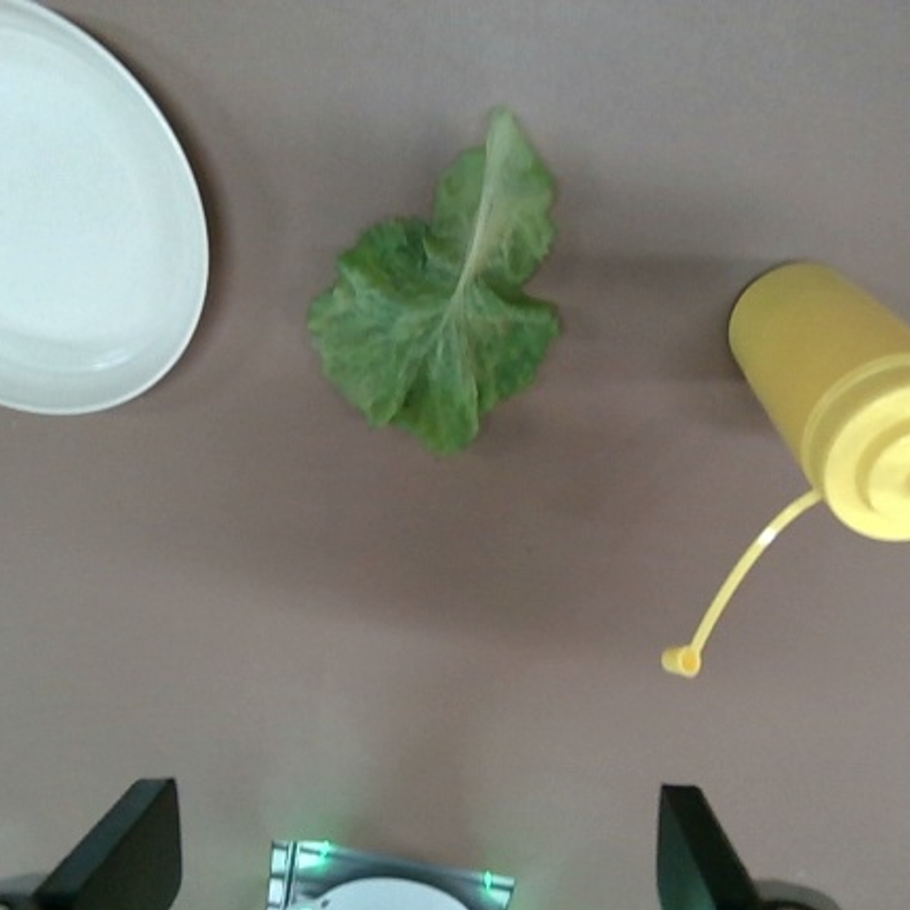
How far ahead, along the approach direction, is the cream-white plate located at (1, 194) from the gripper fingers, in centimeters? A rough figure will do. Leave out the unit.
27

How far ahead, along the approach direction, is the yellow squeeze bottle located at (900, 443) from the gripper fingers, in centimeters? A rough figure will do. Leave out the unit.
11

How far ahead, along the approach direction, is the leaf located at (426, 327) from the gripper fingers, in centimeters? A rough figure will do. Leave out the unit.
27

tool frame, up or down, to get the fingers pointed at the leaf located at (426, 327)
up

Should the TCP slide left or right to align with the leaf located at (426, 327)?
left

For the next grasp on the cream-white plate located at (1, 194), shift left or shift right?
left

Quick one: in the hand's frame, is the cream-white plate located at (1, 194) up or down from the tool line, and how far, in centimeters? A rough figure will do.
up: 19

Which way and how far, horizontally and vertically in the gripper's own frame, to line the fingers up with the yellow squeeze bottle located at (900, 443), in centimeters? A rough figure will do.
right: 15; up: 7

